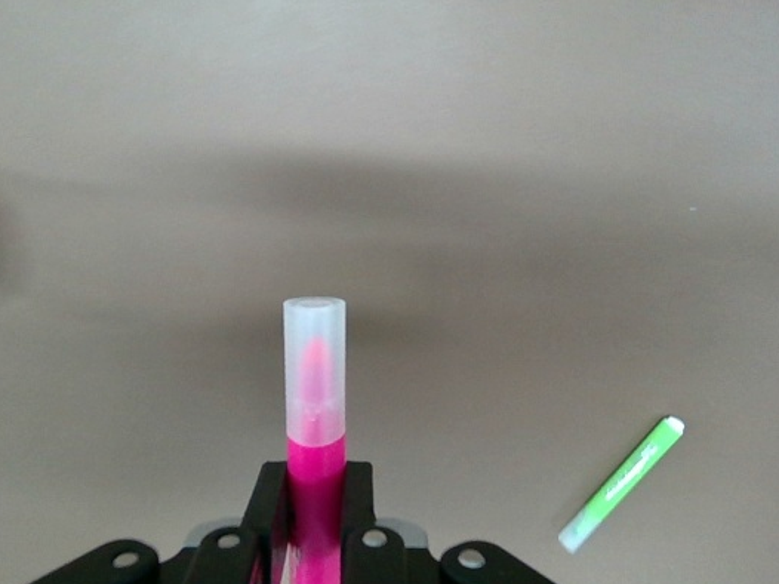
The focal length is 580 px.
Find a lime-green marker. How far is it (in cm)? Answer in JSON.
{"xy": [667, 432], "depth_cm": 41.3}
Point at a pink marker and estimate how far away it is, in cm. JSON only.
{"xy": [314, 320], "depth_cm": 14.1}
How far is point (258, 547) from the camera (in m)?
0.120
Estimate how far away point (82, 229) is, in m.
0.363
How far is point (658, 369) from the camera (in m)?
0.405
